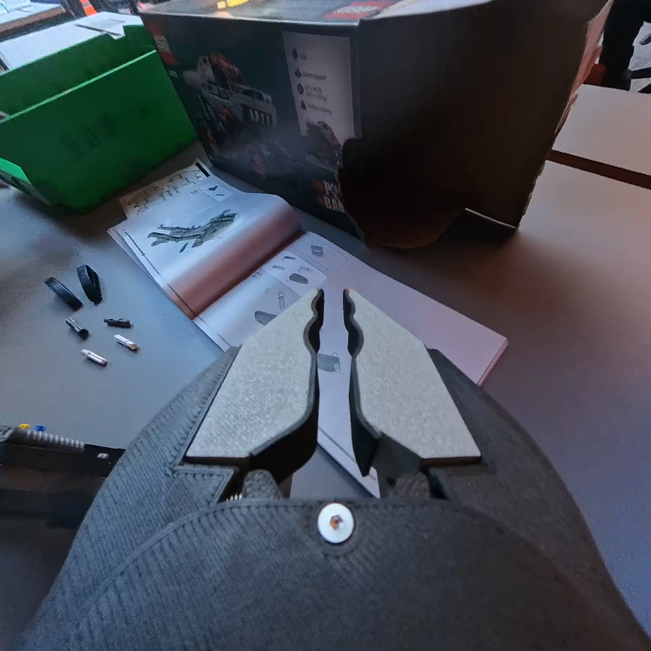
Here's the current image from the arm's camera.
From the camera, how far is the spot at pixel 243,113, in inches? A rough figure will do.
10 inches
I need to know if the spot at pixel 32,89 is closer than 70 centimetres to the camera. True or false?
true
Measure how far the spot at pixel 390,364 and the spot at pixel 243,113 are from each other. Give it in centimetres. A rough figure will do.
27 centimetres
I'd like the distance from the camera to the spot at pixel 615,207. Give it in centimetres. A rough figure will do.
24 centimetres
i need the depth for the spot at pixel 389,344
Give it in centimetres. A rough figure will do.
10 centimetres
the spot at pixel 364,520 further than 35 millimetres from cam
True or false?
true
